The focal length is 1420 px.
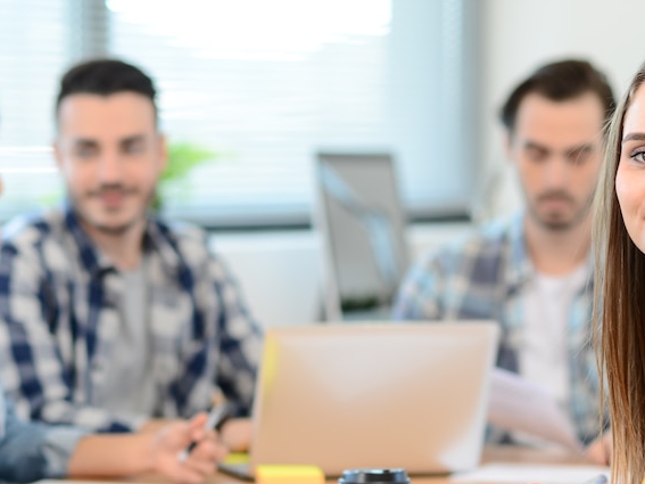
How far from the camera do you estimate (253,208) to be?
4572 mm

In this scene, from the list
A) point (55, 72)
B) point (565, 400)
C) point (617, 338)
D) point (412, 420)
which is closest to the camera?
point (617, 338)

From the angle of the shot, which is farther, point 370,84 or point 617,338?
point 370,84

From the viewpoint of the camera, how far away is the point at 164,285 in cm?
313

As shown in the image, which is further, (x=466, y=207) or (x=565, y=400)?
(x=466, y=207)

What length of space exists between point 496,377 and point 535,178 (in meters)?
0.77

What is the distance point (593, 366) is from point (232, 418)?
0.75 m

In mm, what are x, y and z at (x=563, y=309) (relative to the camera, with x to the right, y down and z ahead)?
(544, 152, 3194)

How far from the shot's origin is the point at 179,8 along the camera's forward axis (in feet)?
14.4

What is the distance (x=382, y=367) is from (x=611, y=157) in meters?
0.87

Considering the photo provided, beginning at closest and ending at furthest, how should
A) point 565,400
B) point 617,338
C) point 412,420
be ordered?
point 617,338
point 412,420
point 565,400

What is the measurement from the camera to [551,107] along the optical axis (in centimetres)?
329

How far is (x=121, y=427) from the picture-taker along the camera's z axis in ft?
8.81

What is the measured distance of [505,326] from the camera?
3.17 metres

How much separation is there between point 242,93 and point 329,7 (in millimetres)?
482

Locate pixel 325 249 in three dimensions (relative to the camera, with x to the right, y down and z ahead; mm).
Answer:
(10, 22, 3994)

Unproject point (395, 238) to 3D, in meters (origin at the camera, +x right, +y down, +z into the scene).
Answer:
(0.22, -0.01, 4.28)

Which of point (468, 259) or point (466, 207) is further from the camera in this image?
point (466, 207)

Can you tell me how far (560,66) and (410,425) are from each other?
1280 mm

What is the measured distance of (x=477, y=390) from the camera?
2392 mm

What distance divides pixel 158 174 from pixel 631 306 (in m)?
1.76

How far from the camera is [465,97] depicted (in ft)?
17.0

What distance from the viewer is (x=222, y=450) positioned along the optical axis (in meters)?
2.38
